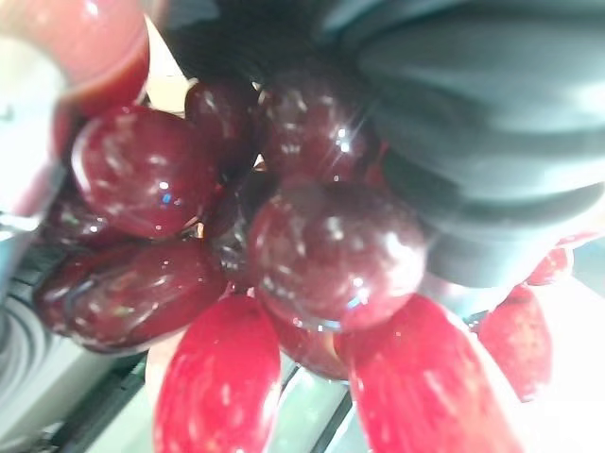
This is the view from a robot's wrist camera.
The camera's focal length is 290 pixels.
**Question:** How far does the camera sit from point (234, 43)? A rough figure will do. Reply in plain English.
**Answer:** Close to 63 mm.

**Question:** Find the depth of point (510, 243). A rough figure will do. Reply in plain English.
**Answer:** 51 mm or so.

**Question:** How far is point (401, 415) from me, looking through this camera? A rough figure will do. Reply in plain English.
**Answer:** 53 mm or so.

